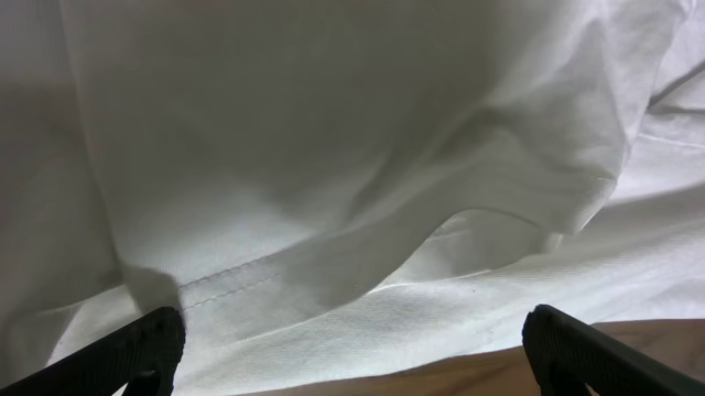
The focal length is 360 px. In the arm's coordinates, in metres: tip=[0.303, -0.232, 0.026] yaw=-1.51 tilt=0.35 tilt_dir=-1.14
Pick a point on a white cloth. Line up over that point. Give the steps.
White cloth: pixel (300, 130)
Where the gripper would land: (327, 276)
Error right in the image: about -0.007 m
Error up in the image: about 0.049 m
Image right, in the arm's axes = (cos(yaw), sin(yaw)) = (cos(-1.51), sin(-1.51)) = (0.061, -0.998)
Image up, in the arm's axes = (-sin(yaw), cos(yaw)) = (0.998, 0.061)
Move = error right * image right + error up * image up = -0.007 * (0.061, -0.998) + 0.049 * (0.998, 0.061) = (0.048, 0.010) m
New position = tip + move = (0.303, -0.232) + (0.048, 0.010) = (0.351, -0.222) m
Distance to move = sqrt(0.048^2 + 0.010^2) = 0.049 m
Already lined up (within 0.02 m)? 0.049 >= 0.02, so no
